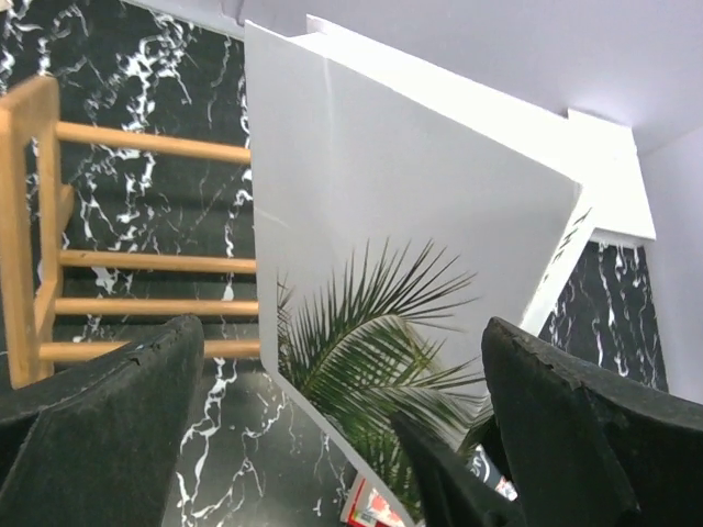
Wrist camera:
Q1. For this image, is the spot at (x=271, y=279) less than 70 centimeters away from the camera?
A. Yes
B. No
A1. A

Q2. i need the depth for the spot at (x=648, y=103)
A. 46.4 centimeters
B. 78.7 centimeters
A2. B

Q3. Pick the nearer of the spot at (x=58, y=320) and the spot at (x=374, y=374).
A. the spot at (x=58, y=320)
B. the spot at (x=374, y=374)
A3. B

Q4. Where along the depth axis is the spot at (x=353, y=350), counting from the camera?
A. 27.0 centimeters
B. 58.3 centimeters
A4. A

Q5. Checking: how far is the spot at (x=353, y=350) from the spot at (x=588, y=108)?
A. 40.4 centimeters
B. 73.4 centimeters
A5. B

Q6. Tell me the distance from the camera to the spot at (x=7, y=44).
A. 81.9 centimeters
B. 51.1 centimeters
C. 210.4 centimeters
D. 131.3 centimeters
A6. B

